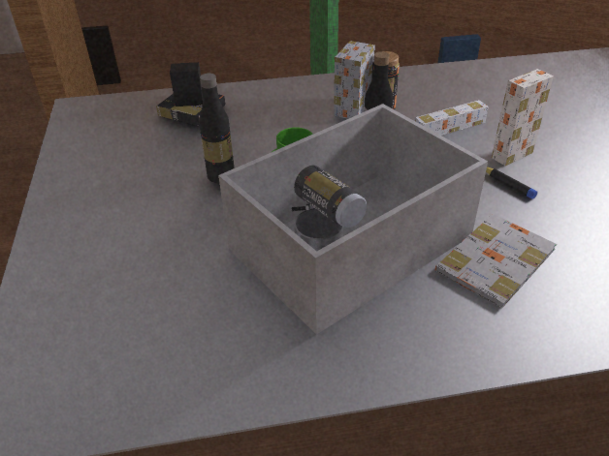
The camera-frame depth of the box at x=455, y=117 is 140 centimeters.
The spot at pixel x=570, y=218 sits 117 centimeters from the camera.
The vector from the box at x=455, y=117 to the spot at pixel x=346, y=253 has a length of 64 centimeters.
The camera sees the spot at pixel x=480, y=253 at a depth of 109 centimeters.
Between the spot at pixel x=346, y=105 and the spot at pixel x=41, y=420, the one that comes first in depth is the spot at pixel x=41, y=420.
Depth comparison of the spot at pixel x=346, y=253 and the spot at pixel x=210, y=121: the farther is the spot at pixel x=210, y=121.
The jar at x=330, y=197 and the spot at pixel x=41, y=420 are 54 centimeters apart.
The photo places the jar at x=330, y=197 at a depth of 97 centimeters.
